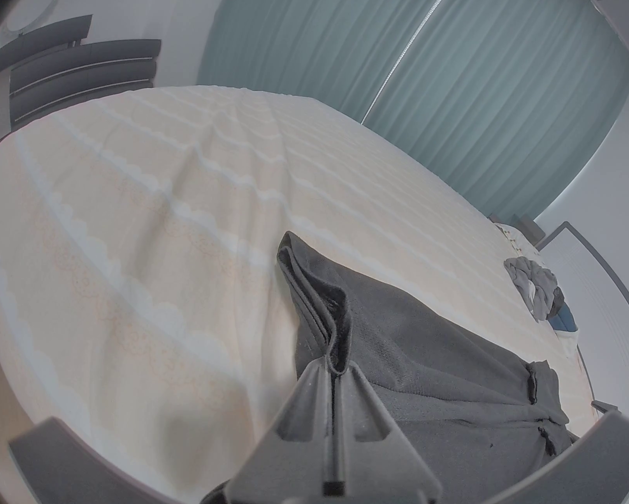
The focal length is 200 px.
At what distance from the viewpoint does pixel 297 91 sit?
1323mm

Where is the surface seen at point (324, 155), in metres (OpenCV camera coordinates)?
(0.017, -0.180, 0.360)

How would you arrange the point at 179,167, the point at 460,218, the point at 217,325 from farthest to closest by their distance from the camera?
the point at 460,218 → the point at 179,167 → the point at 217,325

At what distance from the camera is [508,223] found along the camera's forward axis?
1329 mm

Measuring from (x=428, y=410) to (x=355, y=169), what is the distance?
1.283 feet

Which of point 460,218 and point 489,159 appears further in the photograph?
point 489,159

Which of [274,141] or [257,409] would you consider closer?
[257,409]

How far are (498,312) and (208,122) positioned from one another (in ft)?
1.96

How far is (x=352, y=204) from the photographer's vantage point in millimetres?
275

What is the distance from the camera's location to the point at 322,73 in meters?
1.19

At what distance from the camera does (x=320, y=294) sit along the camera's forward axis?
0.13 m

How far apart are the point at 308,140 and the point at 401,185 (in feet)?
0.82

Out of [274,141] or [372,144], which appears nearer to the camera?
[274,141]

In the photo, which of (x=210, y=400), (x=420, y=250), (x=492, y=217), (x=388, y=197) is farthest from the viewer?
(x=492, y=217)

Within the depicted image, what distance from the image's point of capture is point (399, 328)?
15.1cm

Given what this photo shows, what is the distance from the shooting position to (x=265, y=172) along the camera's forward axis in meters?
0.23

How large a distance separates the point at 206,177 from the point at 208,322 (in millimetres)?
148

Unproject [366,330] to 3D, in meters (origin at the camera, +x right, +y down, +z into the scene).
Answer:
(0.035, 0.054, 0.131)

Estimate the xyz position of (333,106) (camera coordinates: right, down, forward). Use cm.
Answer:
(12.3, -108.8, 131.9)

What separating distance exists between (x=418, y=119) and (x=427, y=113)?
0.08 metres

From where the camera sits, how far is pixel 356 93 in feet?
3.97

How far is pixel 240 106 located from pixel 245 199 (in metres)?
0.36

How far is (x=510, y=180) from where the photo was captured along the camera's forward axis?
3.689 ft
